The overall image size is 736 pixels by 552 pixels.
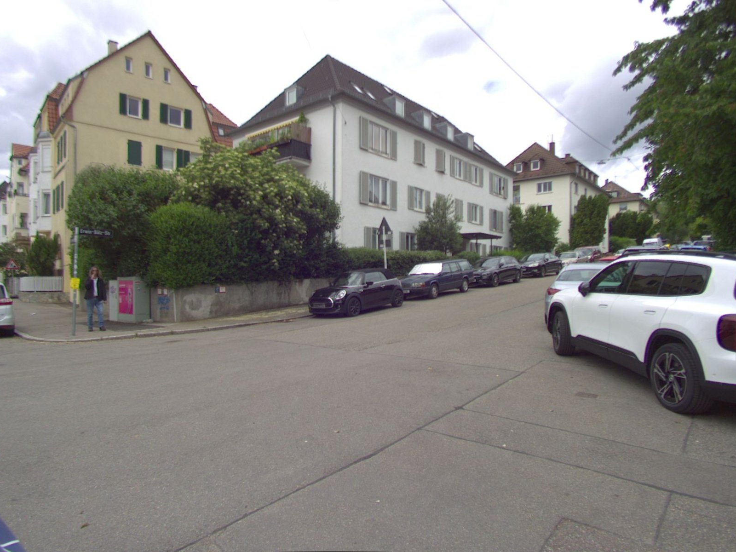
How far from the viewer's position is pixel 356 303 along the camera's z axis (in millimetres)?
14725

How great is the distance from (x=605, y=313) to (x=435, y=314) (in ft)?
22.5

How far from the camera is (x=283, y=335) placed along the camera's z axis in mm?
10211

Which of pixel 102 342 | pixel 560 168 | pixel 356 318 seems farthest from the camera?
pixel 560 168

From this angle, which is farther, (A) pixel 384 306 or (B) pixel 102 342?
(A) pixel 384 306

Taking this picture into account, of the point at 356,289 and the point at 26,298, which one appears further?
the point at 26,298

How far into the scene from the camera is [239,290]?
51.2ft

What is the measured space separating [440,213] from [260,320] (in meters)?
16.9

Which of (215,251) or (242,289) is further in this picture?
(242,289)

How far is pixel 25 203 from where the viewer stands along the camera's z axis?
44.4 m

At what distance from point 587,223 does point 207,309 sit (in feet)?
159

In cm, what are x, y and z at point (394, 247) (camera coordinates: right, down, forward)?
(153, -162, 2742)

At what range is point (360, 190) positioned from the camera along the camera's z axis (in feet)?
81.5

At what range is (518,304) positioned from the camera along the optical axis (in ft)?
46.5

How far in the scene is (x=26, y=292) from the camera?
2835 centimetres

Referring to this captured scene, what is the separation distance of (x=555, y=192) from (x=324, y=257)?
4535 cm

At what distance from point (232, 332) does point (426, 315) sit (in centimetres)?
530

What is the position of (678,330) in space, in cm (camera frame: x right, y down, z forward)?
(335, 58, 523)

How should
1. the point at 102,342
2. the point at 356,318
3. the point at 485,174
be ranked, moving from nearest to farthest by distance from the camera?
the point at 102,342
the point at 356,318
the point at 485,174

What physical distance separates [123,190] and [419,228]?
17.1 meters

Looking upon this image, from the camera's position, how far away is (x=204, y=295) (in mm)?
14494

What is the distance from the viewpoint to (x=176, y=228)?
13550mm

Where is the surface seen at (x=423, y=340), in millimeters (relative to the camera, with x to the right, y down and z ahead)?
(1065, 1228, 9051)
